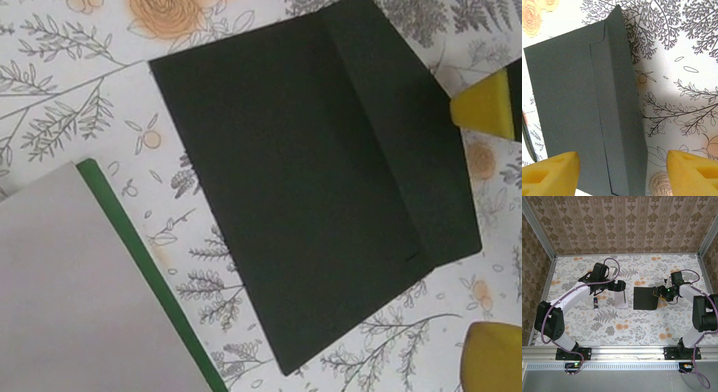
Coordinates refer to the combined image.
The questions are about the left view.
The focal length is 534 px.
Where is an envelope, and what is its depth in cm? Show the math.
Location: (309, 194)
Endpoints: (272, 24), (393, 298)
Size in pixels = √((393 - 272)² + (298 - 24)²) = 300 px
Actual size ≈ 17.4 cm
Depth = focal length × actual size / size in pixels = 534 × 17.4 / 300 = 31.0 cm
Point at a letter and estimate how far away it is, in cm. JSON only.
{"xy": [63, 339], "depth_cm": 20.4}
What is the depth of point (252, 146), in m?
0.288
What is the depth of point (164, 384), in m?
0.197
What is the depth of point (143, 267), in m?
0.192
